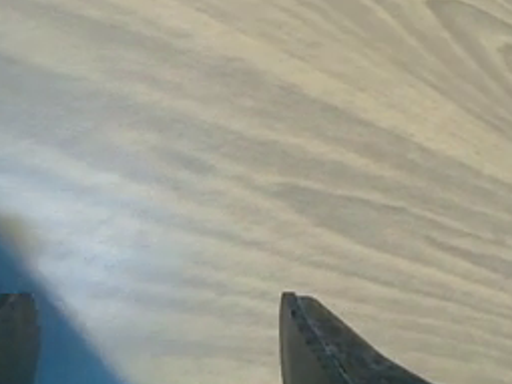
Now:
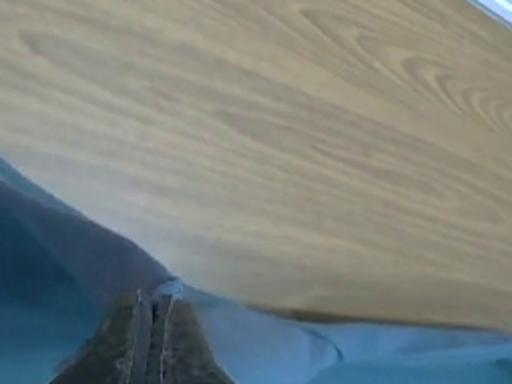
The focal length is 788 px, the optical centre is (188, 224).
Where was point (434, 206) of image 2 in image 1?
out of view
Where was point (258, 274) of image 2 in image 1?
out of view
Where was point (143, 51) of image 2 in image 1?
[151, 74]
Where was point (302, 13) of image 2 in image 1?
[428, 4]
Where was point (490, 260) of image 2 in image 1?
out of view
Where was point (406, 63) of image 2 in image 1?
out of view
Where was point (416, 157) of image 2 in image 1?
out of view
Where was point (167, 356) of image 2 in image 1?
on the gripper
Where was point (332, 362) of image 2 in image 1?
out of view
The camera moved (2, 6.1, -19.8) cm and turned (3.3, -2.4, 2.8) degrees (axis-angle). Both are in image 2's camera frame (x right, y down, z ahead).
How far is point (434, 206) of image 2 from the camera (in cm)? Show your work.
Match in image 1: out of view, so can't triangulate
Estimated depth: about 53.3 cm
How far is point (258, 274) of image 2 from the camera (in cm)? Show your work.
Match in image 1: out of view, so can't triangulate
Estimated depth: about 44.3 cm
